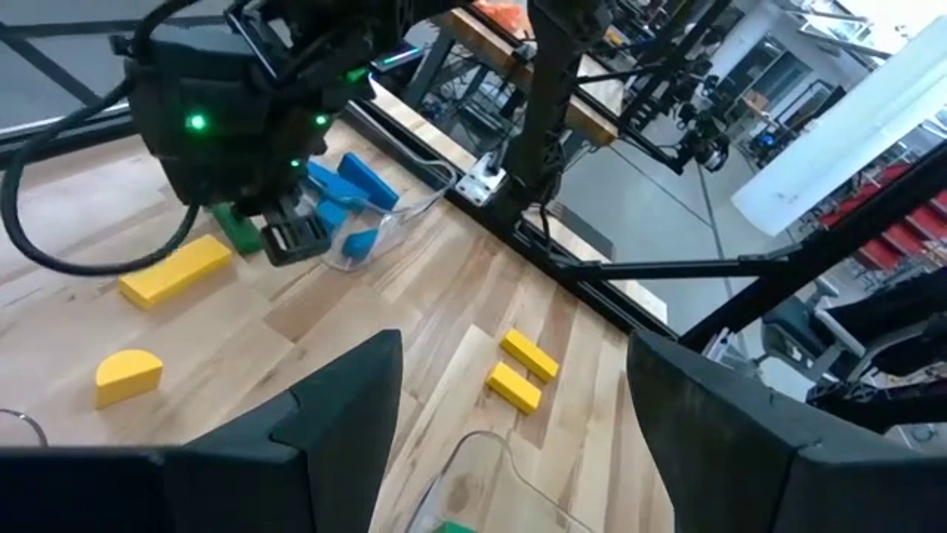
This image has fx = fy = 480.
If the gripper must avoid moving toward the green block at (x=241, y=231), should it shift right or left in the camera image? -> Right.
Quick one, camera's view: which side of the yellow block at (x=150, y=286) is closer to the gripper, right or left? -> Right.
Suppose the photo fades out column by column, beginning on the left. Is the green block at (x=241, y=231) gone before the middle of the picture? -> Yes.
